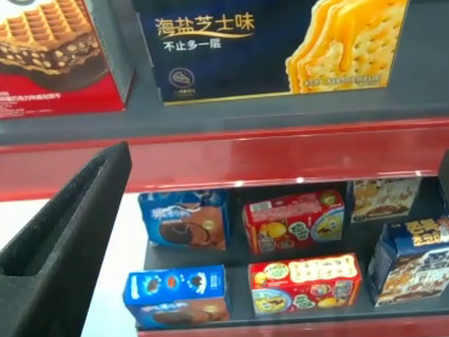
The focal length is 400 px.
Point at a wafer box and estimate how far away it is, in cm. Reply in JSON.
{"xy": [265, 26], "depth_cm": 22.6}
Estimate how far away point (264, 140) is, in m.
0.25
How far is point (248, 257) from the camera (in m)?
0.59
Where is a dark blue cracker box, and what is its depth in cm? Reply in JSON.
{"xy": [173, 297], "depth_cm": 49.1}
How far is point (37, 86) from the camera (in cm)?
25.1
